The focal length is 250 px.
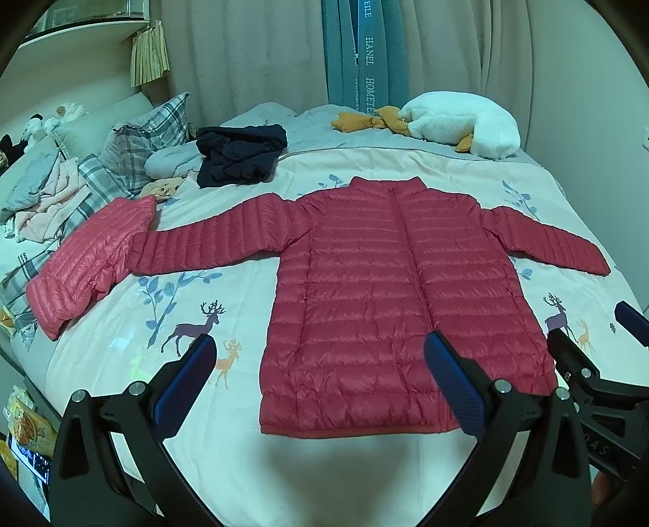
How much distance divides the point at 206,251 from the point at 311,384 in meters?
0.35

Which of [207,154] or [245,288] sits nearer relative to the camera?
[245,288]

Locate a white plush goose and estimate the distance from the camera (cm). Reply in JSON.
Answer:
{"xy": [458, 130], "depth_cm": 70.2}

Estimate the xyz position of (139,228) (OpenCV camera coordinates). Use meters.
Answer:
(-0.459, -0.089, 0.508)

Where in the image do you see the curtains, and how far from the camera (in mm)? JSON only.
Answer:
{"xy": [260, 53], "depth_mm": 1031}

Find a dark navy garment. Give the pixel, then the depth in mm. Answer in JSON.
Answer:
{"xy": [239, 156], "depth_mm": 686}

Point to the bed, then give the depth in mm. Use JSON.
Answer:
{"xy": [227, 466], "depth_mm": 197}

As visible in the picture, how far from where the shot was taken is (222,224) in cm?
50.7

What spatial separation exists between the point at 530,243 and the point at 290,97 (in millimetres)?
1410

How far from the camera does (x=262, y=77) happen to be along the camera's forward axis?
1.14 meters

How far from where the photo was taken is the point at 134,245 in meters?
0.47

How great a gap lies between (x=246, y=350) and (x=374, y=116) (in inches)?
42.01

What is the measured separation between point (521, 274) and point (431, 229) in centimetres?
20.9

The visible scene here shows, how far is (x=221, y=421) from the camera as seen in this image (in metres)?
0.24

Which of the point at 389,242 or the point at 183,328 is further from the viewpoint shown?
the point at 389,242

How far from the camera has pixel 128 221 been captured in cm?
51.3

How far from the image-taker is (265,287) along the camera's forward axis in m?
0.41

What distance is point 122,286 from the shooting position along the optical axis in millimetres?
431

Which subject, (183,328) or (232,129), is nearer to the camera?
(183,328)

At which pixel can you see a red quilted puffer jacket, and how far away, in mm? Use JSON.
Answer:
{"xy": [390, 292], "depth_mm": 341}

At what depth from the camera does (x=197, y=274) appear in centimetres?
44.9

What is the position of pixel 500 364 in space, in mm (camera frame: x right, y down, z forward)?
(217, 122, 228)
